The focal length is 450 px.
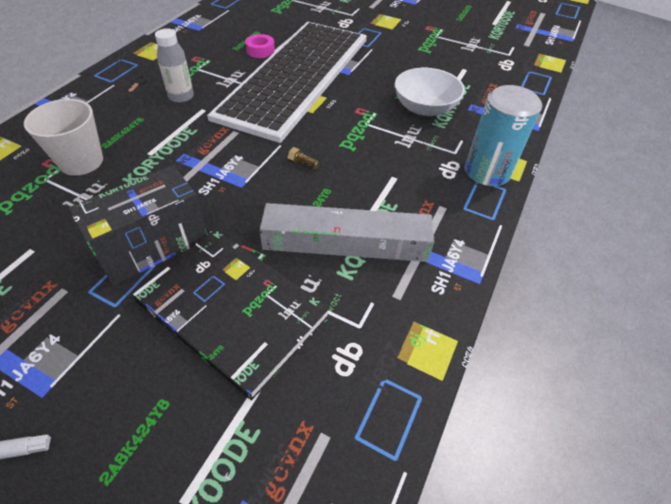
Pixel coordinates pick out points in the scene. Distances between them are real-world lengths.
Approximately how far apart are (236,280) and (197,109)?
0.37 m

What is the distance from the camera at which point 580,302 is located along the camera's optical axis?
1486 mm

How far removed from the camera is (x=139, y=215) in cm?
48.1

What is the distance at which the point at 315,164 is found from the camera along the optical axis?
642mm

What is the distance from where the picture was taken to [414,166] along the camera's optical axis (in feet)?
2.19

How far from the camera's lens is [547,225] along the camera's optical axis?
169.8cm

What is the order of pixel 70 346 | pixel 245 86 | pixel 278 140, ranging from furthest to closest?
pixel 245 86 → pixel 278 140 → pixel 70 346

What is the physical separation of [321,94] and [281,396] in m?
0.53

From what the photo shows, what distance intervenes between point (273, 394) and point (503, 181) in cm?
42.5

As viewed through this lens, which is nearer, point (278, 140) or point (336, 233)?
point (336, 233)

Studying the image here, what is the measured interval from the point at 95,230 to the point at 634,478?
53.34 inches

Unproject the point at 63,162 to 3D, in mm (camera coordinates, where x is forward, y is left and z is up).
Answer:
(607, 370, 122)

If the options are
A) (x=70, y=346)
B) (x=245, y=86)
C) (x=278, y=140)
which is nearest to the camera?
(x=70, y=346)

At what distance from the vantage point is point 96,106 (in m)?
0.73

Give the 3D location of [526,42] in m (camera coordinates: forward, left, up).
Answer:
(0.917, -0.383, 0.421)

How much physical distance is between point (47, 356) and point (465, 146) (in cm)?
61.4

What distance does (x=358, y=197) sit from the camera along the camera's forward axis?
0.62 metres

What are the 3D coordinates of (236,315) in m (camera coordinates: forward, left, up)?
(0.480, 0.106, -0.068)

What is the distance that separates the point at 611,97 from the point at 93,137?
2437mm

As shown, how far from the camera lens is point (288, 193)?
2.041 ft

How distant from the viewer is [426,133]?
718mm
